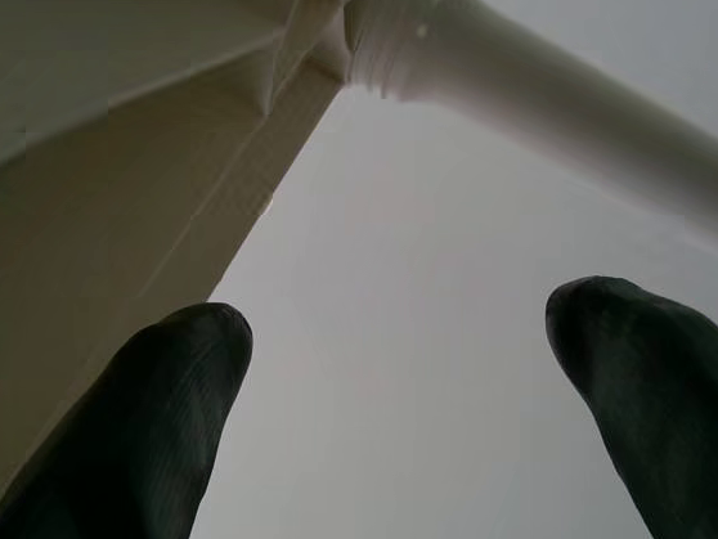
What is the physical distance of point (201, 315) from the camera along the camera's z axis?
83mm

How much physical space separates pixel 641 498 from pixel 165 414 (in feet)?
0.222

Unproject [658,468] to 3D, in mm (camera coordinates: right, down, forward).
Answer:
(40, 27, 70)

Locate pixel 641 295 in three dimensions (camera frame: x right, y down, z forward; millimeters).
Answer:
(44, 4, 81)

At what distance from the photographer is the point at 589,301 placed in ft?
0.291

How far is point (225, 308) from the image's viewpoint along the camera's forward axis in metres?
0.094

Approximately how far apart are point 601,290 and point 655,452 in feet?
0.089

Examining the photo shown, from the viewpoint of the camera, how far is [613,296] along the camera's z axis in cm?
8.4

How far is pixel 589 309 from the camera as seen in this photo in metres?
0.088

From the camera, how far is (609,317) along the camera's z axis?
0.082 metres

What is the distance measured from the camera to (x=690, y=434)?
2.51 inches

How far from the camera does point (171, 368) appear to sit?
6.9cm

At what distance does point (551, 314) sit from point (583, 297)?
0.038ft

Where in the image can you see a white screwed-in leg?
[561,90]
